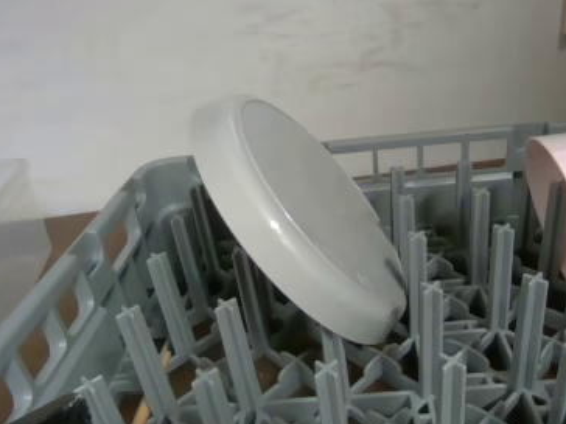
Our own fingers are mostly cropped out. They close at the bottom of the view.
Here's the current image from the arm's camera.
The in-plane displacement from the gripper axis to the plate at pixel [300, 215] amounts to 1.6 cm left and 2.9 cm down.
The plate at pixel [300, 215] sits 17.9 cm from the gripper's fingertips.
